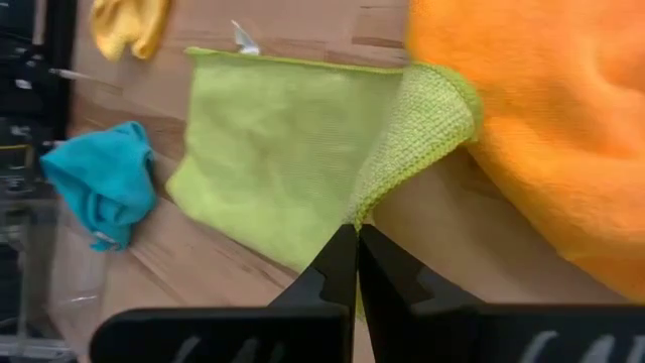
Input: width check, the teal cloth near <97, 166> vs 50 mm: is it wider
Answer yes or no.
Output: Yes
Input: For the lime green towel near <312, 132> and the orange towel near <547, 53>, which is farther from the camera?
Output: Seen from the camera, of the lime green towel near <312, 132> and the orange towel near <547, 53> the further one is the lime green towel.
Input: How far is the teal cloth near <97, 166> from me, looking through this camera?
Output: The teal cloth near <97, 166> lies at roughly 33.0 cm from the camera.
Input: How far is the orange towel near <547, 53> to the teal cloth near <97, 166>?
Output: A straight line from the orange towel near <547, 53> to the teal cloth near <97, 166> would be 38.3 cm long.
